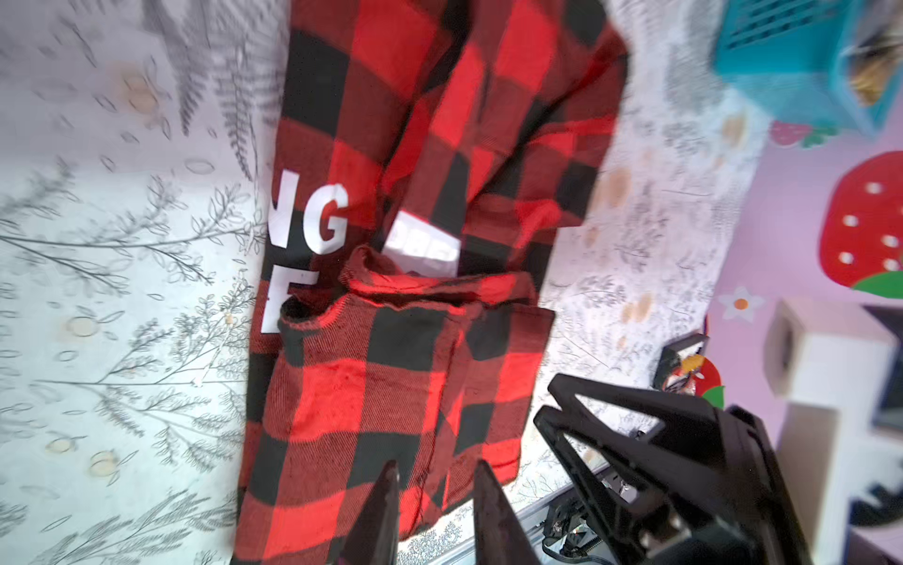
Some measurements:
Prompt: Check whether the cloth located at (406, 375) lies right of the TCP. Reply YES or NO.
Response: NO.

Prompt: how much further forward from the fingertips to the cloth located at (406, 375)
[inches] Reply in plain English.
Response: Looks like 3 inches.

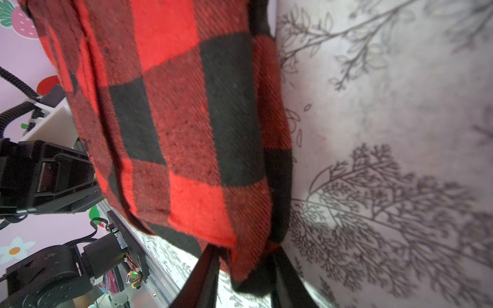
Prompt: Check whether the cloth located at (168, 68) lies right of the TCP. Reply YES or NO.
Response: NO.

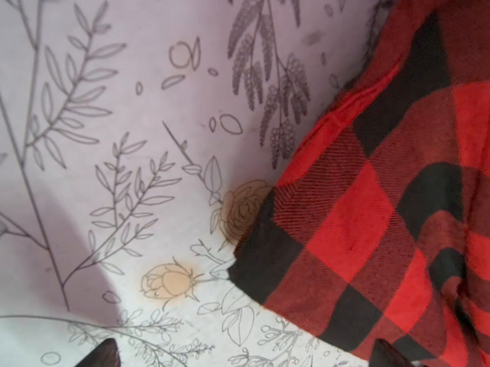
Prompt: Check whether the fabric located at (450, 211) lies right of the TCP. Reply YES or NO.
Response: YES.

